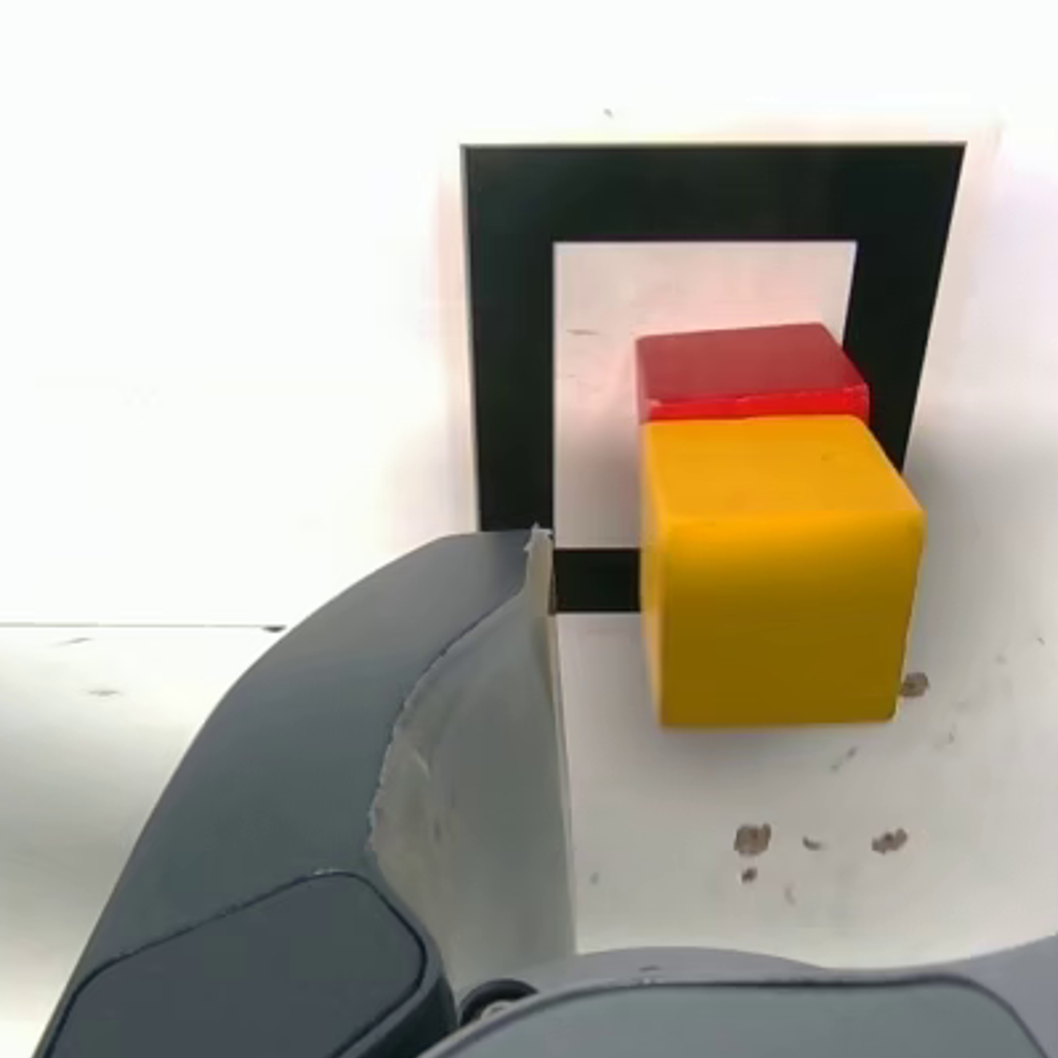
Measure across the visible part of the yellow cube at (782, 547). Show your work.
True size ≈ 5.4 cm
Opposite edges: (782, 418), (782, 724)
Size in pixels = 724 - 418 = 306 px
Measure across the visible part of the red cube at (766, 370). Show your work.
True size ≈ 4.1 cm
Opposite edges: (639, 372), (854, 369)
Size in pixels = sqrt((854 - 639)^2 + (372 - 369)^2) = 215 px
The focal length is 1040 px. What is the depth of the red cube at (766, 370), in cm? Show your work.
Depth = focal length * true size / size in pixels = 1040 * 4.1 / 215 = 19.8 cm
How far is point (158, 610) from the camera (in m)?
0.259
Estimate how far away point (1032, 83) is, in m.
0.193
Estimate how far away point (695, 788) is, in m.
0.289
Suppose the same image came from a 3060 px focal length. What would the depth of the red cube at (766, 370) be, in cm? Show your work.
Depth = focal length * true size / size in pixels = 3060 * 4.1 / 215 = 58.4 cm
